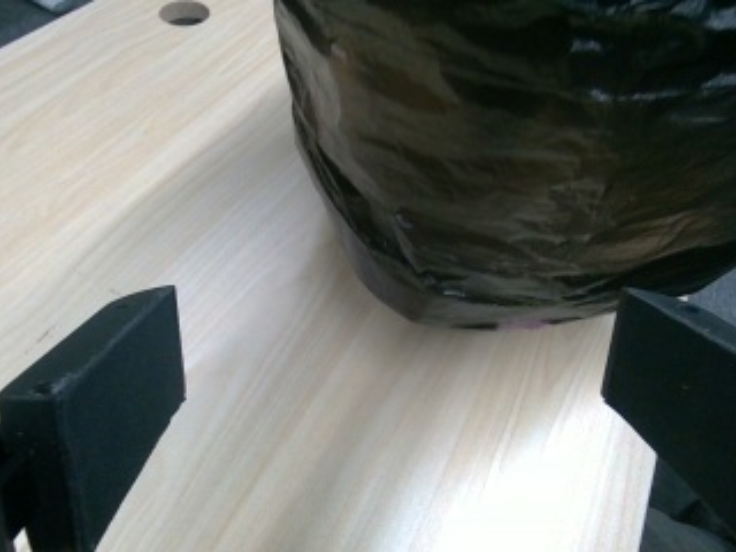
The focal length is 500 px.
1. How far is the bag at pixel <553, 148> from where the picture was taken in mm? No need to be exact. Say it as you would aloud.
one hundred thirty-nine millimetres
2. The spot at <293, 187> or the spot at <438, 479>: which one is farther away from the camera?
the spot at <293, 187>
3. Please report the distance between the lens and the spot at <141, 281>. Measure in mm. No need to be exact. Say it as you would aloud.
three hundred nineteen millimetres
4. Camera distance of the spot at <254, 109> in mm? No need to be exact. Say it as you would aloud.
four hundred twenty-four millimetres
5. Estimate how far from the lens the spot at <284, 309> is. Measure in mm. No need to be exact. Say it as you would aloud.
three hundred nineteen millimetres
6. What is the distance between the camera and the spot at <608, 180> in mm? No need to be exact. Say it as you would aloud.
one hundred forty-seven millimetres
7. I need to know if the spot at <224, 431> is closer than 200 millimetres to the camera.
no
